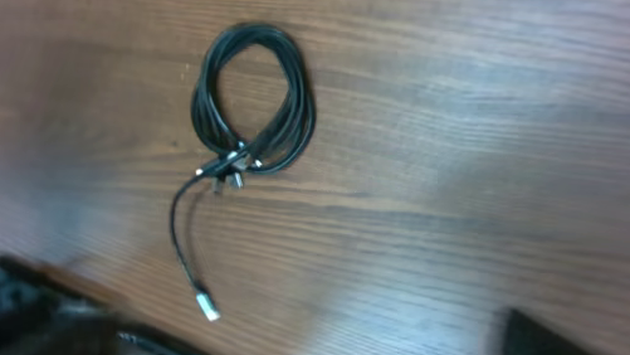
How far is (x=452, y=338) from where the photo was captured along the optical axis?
316 millimetres

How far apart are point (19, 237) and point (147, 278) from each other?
23.2 cm

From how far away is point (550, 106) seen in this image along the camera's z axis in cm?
27.1

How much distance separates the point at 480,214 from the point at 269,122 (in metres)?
0.178

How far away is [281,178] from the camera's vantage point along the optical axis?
1.189 ft

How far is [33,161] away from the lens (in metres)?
0.506

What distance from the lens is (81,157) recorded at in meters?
0.468

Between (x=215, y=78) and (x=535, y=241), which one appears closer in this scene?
(x=535, y=241)

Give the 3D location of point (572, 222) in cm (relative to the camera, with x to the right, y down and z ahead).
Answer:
(17.3, 3.0, 27.4)

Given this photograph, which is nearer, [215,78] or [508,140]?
[508,140]

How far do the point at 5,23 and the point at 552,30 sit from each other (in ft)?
1.946

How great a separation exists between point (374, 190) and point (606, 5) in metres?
0.194

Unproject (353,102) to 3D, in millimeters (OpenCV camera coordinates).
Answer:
(31, -60, 327)

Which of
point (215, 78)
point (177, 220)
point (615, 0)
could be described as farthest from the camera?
point (177, 220)

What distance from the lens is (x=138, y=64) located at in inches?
16.34

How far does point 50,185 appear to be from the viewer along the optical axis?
0.498 m

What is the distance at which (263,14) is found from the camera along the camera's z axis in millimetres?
350

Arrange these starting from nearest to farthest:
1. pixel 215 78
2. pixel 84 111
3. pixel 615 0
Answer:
pixel 615 0 < pixel 215 78 < pixel 84 111

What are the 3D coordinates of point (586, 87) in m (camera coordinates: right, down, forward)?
(0.175, -0.058, 0.262)

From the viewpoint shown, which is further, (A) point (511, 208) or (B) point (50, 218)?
(B) point (50, 218)

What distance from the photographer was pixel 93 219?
0.472 meters

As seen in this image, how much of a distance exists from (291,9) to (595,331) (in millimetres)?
329

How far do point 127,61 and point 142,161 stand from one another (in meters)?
0.105
